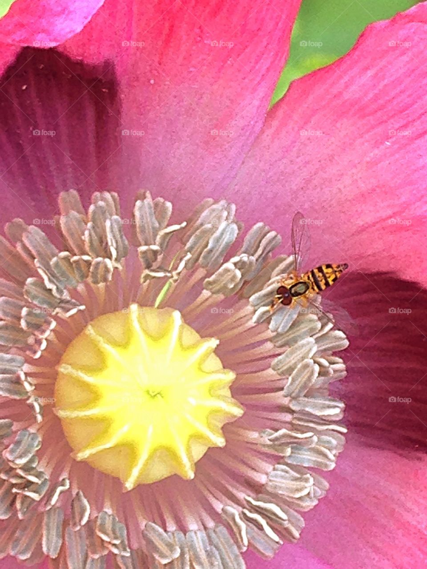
For my lab report, what is the width of the yellow stigma disc located at (143, 396), in cm?
=> 1.7 centimetres
